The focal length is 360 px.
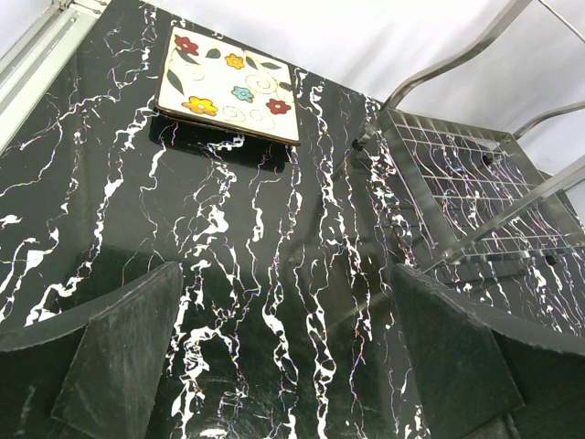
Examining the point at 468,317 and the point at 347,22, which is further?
the point at 347,22

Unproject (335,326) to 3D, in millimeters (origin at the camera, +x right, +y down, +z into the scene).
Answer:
(51, 125, 429)

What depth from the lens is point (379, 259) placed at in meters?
0.518

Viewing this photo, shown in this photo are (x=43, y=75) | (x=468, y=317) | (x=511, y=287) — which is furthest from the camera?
(x=511, y=287)

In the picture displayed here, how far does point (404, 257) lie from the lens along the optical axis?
1.780 ft

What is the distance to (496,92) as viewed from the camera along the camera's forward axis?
0.745 meters

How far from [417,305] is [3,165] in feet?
1.425

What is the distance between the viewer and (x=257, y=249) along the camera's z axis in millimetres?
443

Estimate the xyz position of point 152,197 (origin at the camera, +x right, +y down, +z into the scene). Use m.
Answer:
(-0.168, -0.030, 0.420)

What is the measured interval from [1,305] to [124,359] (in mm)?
297

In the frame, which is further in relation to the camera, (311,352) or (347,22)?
(347,22)

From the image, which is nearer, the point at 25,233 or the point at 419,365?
the point at 419,365

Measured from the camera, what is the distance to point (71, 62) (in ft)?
1.569

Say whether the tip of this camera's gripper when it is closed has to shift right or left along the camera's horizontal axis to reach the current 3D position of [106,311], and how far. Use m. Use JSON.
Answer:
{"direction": "left", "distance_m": 0.045}

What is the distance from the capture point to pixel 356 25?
0.642 metres

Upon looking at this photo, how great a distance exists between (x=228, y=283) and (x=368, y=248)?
22.1 centimetres

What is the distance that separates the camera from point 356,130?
2.214 ft

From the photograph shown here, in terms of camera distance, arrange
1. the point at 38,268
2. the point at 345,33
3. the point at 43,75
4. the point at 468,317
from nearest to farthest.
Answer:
the point at 468,317 < the point at 38,268 < the point at 43,75 < the point at 345,33

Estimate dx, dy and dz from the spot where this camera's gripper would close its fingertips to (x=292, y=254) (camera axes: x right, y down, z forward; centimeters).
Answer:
(0.1, 2.2, 31.2)

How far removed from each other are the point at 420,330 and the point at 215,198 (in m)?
0.375

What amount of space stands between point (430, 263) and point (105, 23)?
0.630 meters

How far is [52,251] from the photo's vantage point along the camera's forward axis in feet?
1.128

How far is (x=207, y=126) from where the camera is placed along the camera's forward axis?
0.492 meters

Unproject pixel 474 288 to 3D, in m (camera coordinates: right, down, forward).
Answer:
(0.292, 0.106, 0.570)

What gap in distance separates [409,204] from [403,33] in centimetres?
31.7

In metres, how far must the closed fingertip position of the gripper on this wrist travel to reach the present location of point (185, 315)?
0.253

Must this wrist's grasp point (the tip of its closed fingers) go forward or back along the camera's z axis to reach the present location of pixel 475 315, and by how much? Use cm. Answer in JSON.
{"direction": "back", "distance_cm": 6.2}
